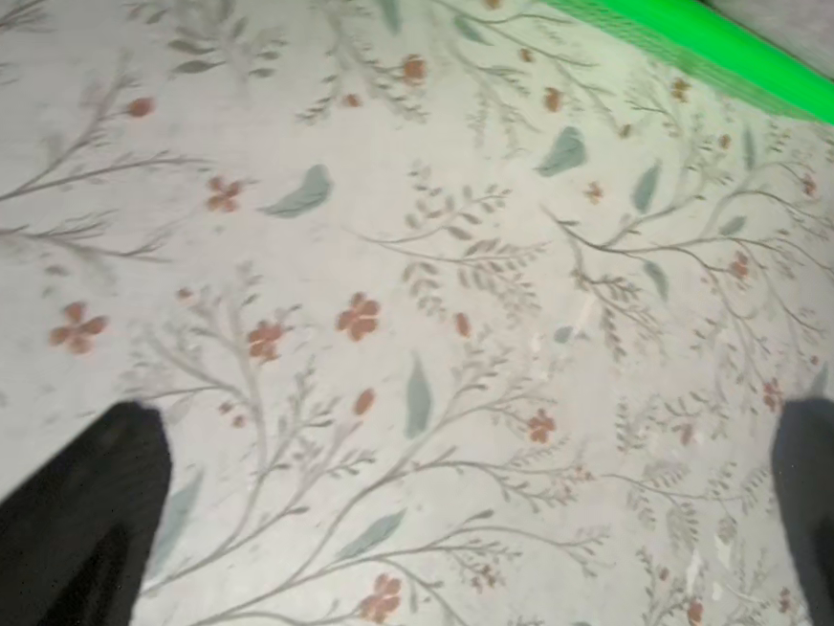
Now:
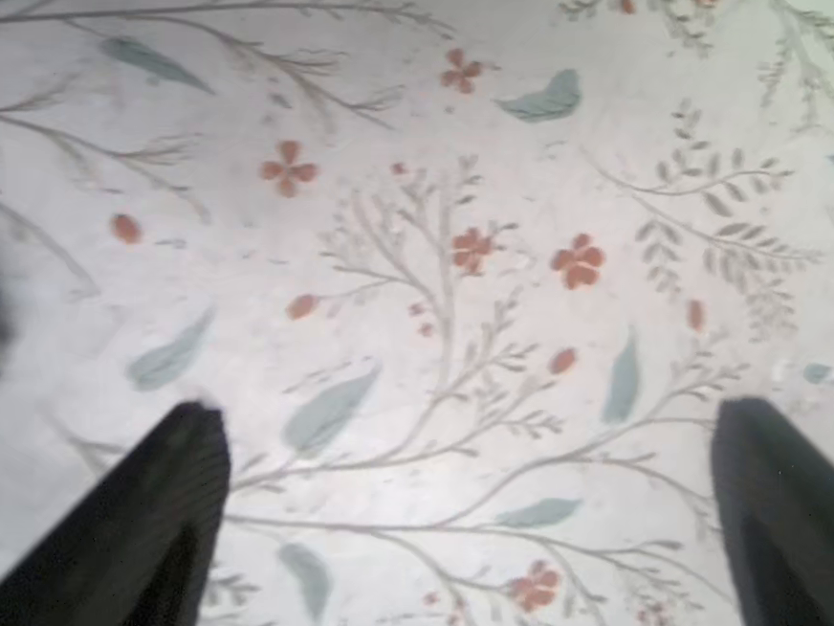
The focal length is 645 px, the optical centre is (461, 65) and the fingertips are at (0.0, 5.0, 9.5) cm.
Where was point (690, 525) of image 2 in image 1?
[497, 492]
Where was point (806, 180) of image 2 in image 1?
[521, 192]
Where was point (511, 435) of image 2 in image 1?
[333, 480]
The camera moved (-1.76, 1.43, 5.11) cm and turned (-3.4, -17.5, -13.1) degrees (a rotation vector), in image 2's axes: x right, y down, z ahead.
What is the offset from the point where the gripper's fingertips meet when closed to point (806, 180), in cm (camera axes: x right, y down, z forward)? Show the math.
In image 1: (521, 192)
Lens distortion: small
With the camera's turn undone = (521, 192) rotated by (3.4, 17.5, 13.1) degrees = (699, 195)
Parallax in x = 699 - 806 = -107 px
Pixels from centre = 699 - 461 = 238 px
Depth = (focal length · move right - pixels from centre · move ahead) / parallax = (645 · (-1.76) - 238 · 5.11) / (-107) = (-1135.2 - 1216.18) / (-107) = -2351.38 / (-107) = 22.0 cm
Right of the camera ≈ 11.7 cm
Down from the camera ≈ 3.7 cm
Offset = (right, down, depth) - fingertips = (11.7, 3.7, 22.0) - (0.0, 5.0, 9.5) = (11.7, -1.3, 12.5) cm
If I closed now, would that point be between the fingertips? no
